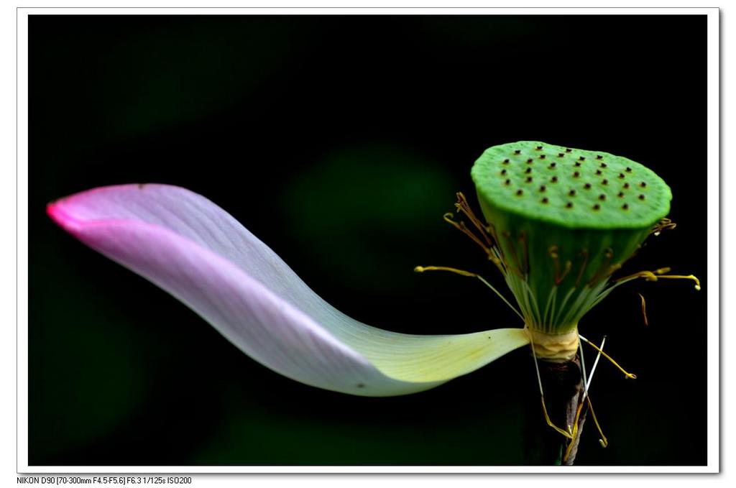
Give the depth of the flower stem at pixel (558, 412) relative to the camera. Give it in inches. Round it. Number only.
13
Depth estimate for the lotus seed pod at pixel (563, 223), please. Give it in inches. Round it. Number only.
12
So how far is the flower stem at pixel (558, 412) from the lotus seed pod at pixel (563, 223)? Give it in inches. Round it. Number only.
2
